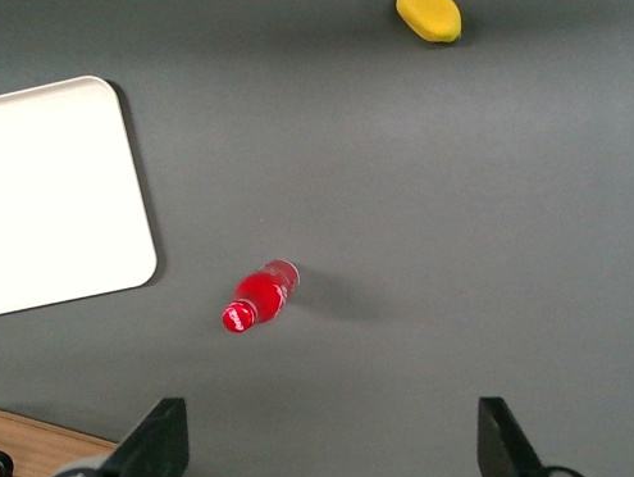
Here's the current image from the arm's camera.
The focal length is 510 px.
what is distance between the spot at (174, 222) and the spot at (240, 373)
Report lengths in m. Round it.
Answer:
About 0.21 meters apart.
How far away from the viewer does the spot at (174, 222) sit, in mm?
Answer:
Close to 643 millimeters.
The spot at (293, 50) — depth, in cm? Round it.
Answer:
59 centimeters.
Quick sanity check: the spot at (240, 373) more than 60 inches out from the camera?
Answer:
no
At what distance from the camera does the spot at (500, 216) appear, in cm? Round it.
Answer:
Depth: 59 centimeters.
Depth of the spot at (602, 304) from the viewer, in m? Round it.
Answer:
0.59 meters or so.
